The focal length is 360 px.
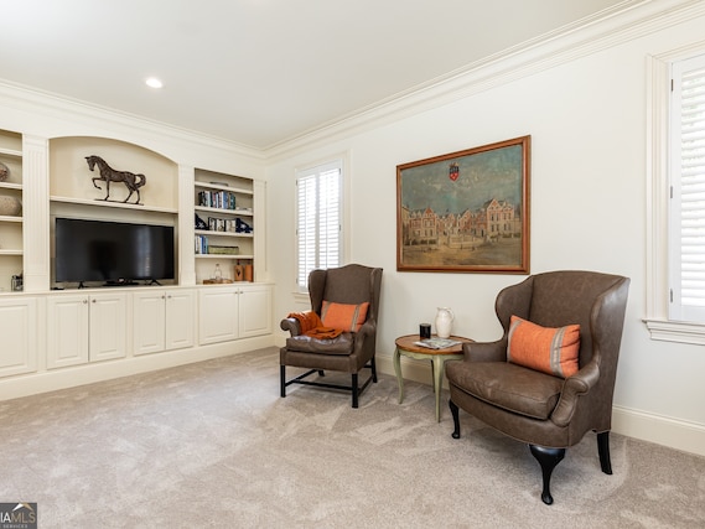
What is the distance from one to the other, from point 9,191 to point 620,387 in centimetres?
546

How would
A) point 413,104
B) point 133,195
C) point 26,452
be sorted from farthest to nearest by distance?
point 133,195
point 413,104
point 26,452

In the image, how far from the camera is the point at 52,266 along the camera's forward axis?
3.75 metres

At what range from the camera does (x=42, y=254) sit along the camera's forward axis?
3.49m

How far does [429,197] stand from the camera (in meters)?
3.43

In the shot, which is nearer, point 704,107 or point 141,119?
point 704,107

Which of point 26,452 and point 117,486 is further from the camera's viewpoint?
point 26,452

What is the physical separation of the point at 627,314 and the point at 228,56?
346cm

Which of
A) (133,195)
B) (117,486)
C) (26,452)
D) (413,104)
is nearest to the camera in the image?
(117,486)

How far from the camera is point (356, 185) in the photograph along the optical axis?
4097mm

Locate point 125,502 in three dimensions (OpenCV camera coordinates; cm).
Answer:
(-111, 117, 180)

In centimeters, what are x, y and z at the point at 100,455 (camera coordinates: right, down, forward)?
(-155, 117, 225)

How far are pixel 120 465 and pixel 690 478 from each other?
3.16 meters

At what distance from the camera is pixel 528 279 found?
2607 mm

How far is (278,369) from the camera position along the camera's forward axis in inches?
159

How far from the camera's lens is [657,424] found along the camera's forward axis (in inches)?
90.3

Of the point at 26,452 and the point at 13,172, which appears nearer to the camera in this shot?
the point at 26,452

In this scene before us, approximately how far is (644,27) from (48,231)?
511cm

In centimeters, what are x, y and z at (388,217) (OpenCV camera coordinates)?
(38, -49, 381)

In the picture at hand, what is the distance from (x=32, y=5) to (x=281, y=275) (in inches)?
136

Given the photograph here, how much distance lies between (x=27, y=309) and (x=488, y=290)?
13.5ft

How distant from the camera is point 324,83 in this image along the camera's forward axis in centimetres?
334

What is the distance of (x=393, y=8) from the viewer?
2.34 metres
